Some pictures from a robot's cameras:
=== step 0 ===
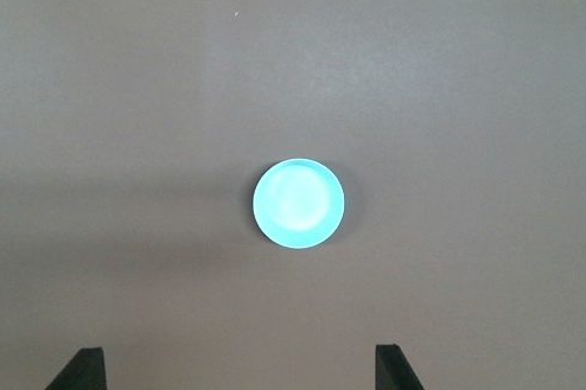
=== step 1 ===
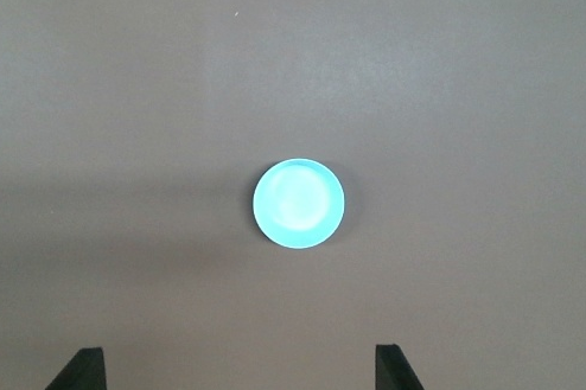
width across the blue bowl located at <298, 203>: 123 mm
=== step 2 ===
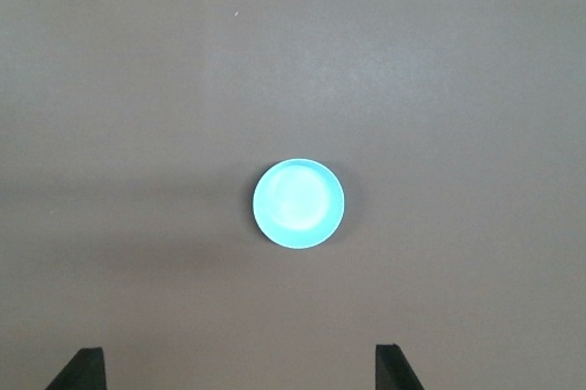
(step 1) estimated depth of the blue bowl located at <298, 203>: 632 mm
